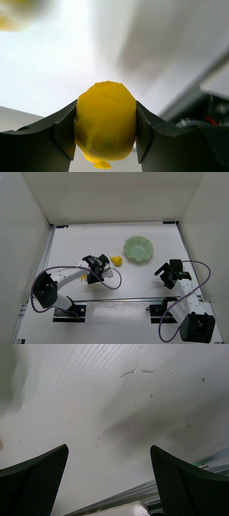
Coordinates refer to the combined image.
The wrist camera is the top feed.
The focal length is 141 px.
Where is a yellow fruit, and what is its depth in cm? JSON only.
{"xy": [105, 124], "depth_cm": 10.1}
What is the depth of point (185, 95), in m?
0.234
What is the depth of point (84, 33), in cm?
17.0
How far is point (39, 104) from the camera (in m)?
0.380
